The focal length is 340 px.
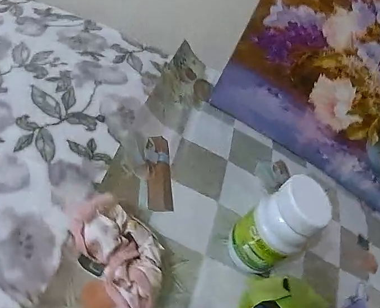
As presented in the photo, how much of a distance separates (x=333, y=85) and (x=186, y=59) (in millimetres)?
213

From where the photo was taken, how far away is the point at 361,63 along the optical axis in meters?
0.406

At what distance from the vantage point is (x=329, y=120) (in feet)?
1.485

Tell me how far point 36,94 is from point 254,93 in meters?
0.274

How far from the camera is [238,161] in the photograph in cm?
42.1

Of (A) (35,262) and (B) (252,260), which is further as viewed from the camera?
(B) (252,260)

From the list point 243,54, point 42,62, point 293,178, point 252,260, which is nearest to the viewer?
point 293,178

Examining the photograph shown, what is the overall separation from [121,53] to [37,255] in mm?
316

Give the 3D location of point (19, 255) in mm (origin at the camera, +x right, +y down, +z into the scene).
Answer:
(-134, 81, 240)

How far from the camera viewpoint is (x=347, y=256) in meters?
0.407

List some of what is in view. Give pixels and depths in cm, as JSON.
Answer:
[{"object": "desk", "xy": [222, 135], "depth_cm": 43.9}]

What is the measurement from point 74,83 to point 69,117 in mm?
61

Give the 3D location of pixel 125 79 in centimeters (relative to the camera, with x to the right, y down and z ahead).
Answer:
(-7.9, -9.7, 43.2)

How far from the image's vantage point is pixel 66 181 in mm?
303

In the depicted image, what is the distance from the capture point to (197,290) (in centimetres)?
29.1

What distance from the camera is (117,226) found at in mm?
260

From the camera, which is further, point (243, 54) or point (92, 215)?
point (243, 54)

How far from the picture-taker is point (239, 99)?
0.459 m
